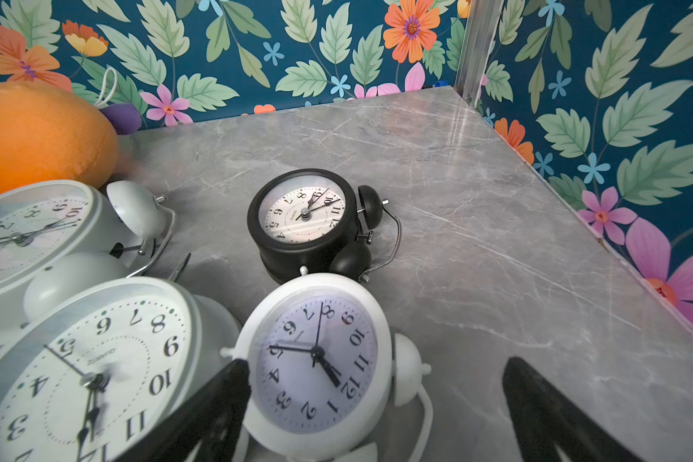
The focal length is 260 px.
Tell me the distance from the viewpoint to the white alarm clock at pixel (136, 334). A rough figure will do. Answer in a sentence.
The white alarm clock at pixel (136, 334) lies at roughly 0.13 meters from the camera.
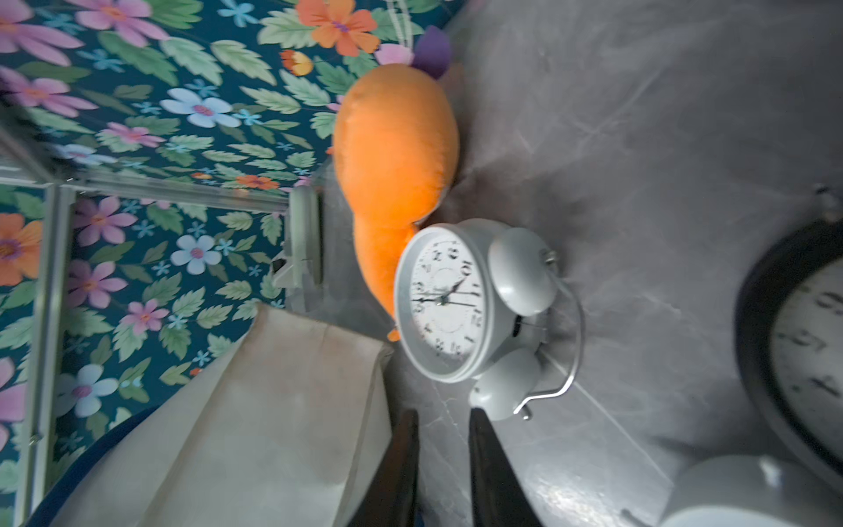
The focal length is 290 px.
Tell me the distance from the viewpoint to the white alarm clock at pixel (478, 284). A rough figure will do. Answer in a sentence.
The white alarm clock at pixel (478, 284) lies at roughly 0.17 meters from the camera.
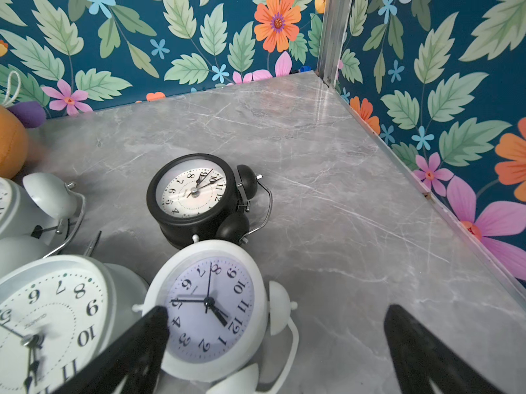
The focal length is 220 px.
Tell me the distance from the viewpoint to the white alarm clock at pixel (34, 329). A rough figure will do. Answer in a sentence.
The white alarm clock at pixel (34, 329) lies at roughly 0.14 meters from the camera.
